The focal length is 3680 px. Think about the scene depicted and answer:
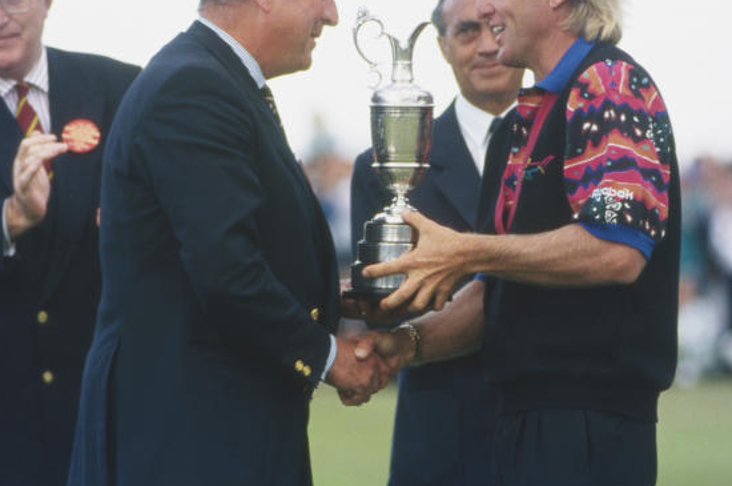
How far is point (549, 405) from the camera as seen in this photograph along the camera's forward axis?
26.3 ft

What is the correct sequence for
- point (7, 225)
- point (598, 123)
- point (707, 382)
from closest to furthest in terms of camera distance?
point (598, 123) < point (7, 225) < point (707, 382)

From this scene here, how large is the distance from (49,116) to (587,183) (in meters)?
2.83

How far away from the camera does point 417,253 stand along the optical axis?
8.32 meters

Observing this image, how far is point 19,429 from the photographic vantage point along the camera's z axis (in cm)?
982

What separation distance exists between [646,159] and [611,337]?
18.3 inches

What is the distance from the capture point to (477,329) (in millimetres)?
9375

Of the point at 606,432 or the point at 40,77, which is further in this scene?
the point at 40,77

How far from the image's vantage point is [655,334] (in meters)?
8.12

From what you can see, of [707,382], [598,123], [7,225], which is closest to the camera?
[598,123]

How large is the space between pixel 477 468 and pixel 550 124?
6.57 ft

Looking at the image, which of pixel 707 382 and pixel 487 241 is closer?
pixel 487 241

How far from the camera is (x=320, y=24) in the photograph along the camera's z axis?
869 cm

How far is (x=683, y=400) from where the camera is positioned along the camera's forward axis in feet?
109

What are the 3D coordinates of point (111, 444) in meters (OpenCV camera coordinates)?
(-0.57, 0.45, 8.25)

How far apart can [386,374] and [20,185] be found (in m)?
1.10

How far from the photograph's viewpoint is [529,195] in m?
8.14

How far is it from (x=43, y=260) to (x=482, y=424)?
1272 mm

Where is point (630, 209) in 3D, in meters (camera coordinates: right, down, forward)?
(0.55, -0.07, 7.70)

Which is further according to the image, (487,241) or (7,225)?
(7,225)

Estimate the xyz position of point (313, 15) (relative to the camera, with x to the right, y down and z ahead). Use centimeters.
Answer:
(-12, -53, 861)

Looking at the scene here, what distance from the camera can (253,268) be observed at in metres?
7.95

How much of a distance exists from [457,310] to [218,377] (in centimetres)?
132
